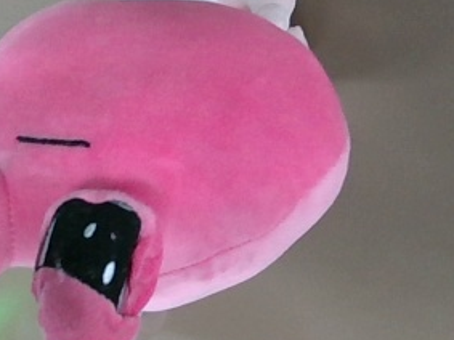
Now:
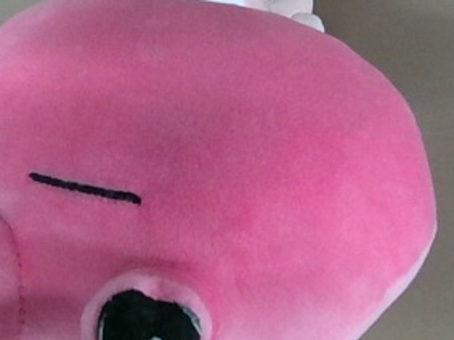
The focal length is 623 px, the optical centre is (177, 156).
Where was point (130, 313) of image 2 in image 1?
[73, 212]
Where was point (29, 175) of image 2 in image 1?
[16, 138]
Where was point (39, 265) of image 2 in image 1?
[25, 200]
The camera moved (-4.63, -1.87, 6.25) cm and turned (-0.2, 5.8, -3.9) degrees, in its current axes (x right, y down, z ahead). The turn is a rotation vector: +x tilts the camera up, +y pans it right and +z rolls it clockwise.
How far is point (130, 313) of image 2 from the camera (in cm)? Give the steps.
Same point in image 1: (73, 212)
Lens distortion: small
With the camera's turn undone = (73, 212) rotated by (0.2, -5.8, 3.9) degrees = (3, 202)
Parallax in x = 3 − 130 = -127 px
Pixels from centre = 3 − 177 = -174 px
Depth = (focal length × move right − pixels from centre × move ahead) ÷ parallax = (623 × (-4.63) − (-174) × 6.25) ÷ (-127) = (-2884.49 − (-1087.5)) ÷ (-127) = -1796.99 ÷ (-127) = 14.1 cm
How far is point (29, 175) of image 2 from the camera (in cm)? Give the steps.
Same point in image 1: (16, 138)
Lens distortion: small
With the camera's turn undone = (16, 138) rotated by (0.2, -5.8, 3.9) degrees = (-52, 122)
Parallax in x = -52 − 29 = -81 px
Pixels from centre = -52 − 177 = -229 px
Depth = (focal length × move right − pixels from centre × move ahead) ÷ parallax = (623 × (-4.63) − (-229) × 6.25) ÷ (-81) = (-2884.49 − (-1431.25)) ÷ (-81) = -1453.24 ÷ (-81) = 17.9 cm
